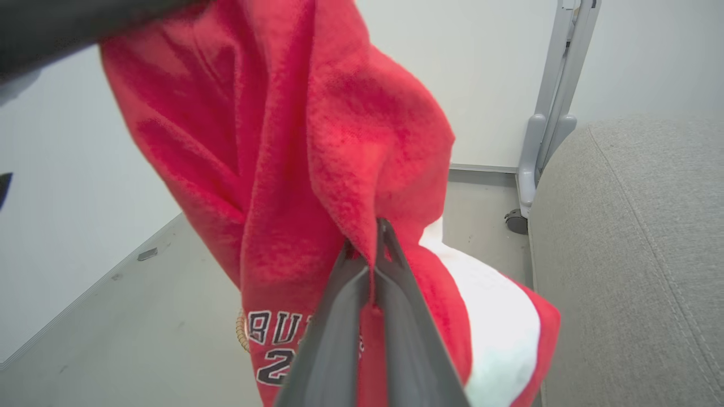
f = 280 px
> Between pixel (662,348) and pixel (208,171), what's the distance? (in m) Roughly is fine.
Around 0.32 metres.
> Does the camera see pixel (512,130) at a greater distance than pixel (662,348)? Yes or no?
Yes.
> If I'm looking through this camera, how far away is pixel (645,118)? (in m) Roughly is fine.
Around 0.38 metres.
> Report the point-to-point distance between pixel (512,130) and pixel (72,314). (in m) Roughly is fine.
Around 1.25 metres.
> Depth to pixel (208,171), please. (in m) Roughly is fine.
Around 0.10 metres.
